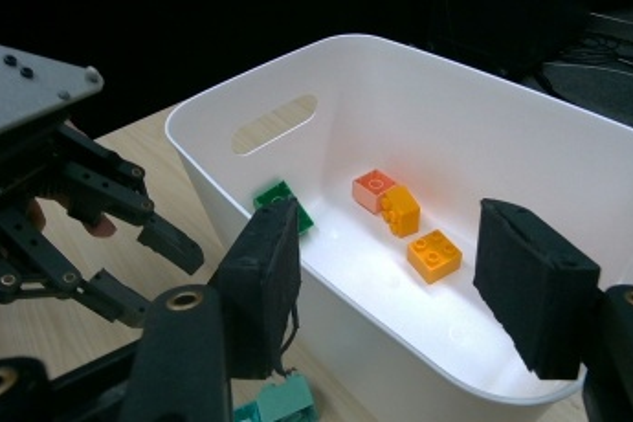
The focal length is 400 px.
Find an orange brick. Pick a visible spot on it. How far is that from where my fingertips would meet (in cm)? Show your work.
Where the fingertips would meet: pixel (386, 224), depth ≈ 11.2 cm
Orange brick: pixel (432, 252), depth ≈ 31.5 cm
Ahead = object depth − fingertip depth = 31.5 − 11.2 = 20.3 cm
Right of the fingertips ≈ 5.2 cm
Down from the fingertips ≈ 3.4 cm
Straight-line distance = √(ahead² + right² + down²) = √(20.3² + 5.2² + 3.4²) = 21.2 cm
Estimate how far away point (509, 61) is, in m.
1.677
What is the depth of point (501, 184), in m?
0.300
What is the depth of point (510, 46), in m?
1.636
